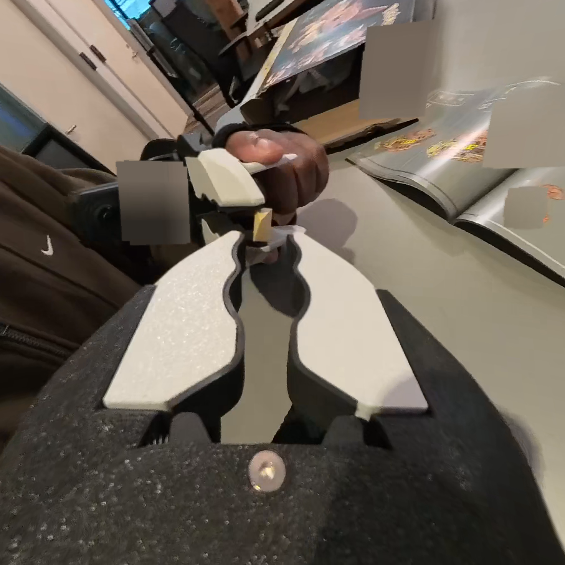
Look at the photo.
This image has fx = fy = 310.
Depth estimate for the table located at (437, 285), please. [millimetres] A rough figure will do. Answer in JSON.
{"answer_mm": 250}
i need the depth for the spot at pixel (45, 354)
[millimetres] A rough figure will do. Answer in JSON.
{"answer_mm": 268}
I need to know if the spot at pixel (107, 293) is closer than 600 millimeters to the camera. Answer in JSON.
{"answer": true}
